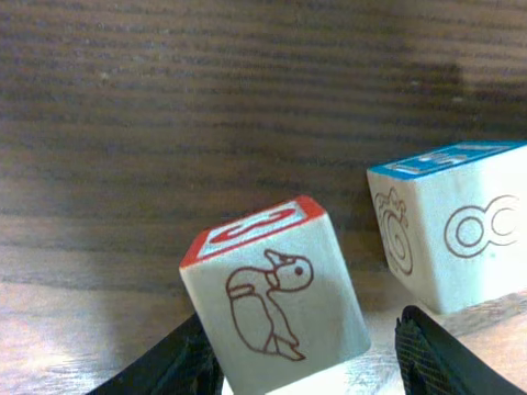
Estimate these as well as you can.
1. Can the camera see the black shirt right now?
no
2. Is a red-topped block in the frame?
yes
3. Please say if the blue-topped block at (457, 225) is on the left or right of the tool. Answer 'missing' if you can't see it.
right
